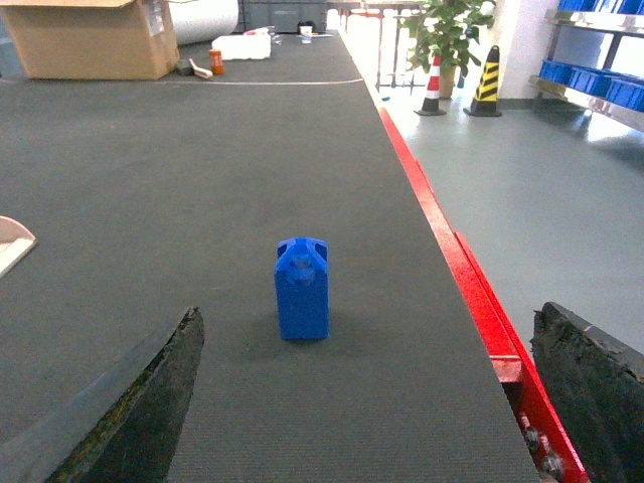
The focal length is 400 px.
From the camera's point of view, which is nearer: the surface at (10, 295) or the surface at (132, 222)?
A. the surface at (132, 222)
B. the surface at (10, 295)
B
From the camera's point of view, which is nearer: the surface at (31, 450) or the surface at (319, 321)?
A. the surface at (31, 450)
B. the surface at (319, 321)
A
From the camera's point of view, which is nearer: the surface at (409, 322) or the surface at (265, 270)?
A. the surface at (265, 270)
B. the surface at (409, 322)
B
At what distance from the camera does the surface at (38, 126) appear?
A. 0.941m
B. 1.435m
A
